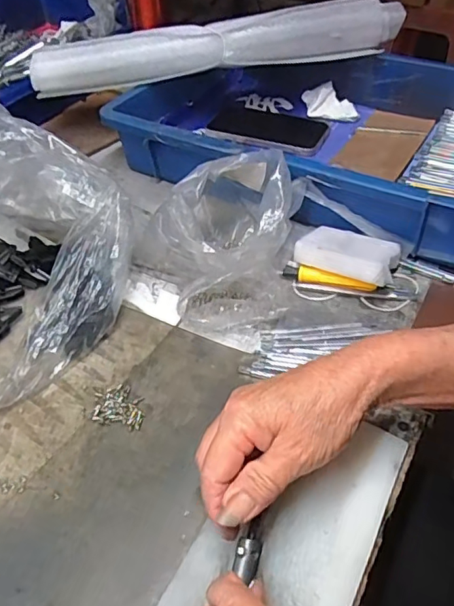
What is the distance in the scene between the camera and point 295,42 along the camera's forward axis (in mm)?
592

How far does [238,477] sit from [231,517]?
2.0cm

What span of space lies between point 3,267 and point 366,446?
1.115ft

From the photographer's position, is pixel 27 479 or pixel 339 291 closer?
pixel 27 479

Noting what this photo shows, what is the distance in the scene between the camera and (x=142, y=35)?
1.894ft

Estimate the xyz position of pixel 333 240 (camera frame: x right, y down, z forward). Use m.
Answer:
(0.093, -0.055, 0.458)

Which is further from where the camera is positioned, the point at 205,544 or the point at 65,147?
the point at 65,147

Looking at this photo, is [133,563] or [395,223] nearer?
[133,563]

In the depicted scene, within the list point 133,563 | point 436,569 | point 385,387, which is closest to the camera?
point 385,387

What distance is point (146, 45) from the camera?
56.9cm

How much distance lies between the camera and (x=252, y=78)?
70.2 cm

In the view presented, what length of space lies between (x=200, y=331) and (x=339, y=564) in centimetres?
20.3

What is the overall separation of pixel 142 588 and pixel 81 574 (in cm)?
3.8

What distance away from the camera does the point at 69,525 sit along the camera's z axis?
1.096ft

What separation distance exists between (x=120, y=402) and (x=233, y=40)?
1.380ft

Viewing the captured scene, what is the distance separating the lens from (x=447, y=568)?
394mm

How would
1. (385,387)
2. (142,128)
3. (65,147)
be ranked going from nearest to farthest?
(385,387) < (65,147) < (142,128)

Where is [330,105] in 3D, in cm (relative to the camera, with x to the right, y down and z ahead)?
(13.1, -25.2, 65.6)

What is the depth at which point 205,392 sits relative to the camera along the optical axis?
39.7cm

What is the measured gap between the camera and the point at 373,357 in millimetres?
289

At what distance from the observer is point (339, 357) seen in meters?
0.295

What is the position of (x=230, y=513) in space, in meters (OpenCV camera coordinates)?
(0.002, 0.110, 0.278)

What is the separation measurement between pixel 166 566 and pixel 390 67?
572 mm
